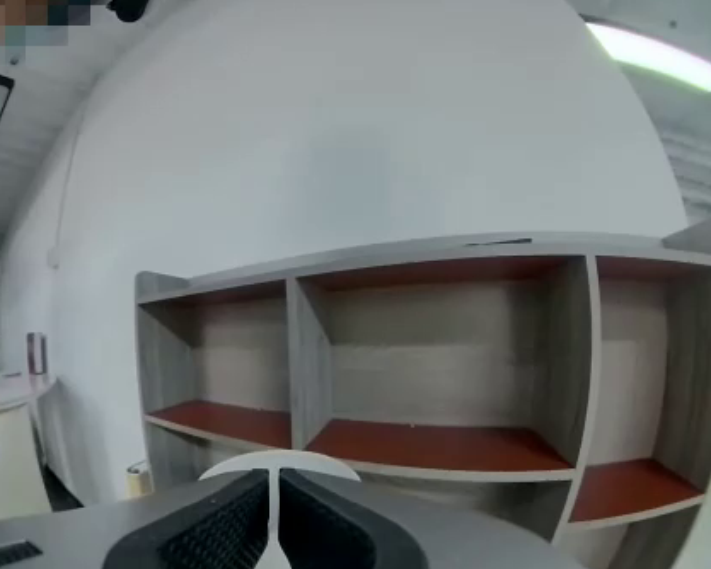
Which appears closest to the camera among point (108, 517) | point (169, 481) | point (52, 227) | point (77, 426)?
point (108, 517)

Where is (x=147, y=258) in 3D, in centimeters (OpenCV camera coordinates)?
(-52.6, -9.4, 53.7)

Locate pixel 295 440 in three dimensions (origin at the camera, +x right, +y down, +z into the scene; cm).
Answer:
(-6.3, 18.2, 26.2)

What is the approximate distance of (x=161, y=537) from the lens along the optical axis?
0.031 metres

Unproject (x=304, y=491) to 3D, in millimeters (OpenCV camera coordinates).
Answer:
(-14, 71, 70)

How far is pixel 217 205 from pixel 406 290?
417mm

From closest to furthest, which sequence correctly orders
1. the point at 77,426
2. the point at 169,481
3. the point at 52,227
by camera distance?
the point at 169,481 → the point at 77,426 → the point at 52,227

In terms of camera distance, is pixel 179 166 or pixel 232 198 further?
pixel 179 166

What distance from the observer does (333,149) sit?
0.458 metres

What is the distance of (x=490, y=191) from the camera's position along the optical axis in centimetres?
39.3

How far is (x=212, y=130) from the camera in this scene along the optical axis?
544 millimetres

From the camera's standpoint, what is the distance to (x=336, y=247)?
428 millimetres

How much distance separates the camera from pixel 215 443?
1.379 feet

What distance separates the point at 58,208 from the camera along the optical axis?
797 mm

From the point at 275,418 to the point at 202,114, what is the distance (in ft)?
2.494

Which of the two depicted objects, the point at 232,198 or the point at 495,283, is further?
the point at 232,198

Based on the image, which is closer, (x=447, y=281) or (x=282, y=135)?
(x=447, y=281)

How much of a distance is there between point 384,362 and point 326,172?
0.332 m

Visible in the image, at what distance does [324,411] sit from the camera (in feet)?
1.156

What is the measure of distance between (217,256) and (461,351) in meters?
0.471

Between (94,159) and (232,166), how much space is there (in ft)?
2.968

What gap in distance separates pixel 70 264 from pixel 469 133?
1.364 metres

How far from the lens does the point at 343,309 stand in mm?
416
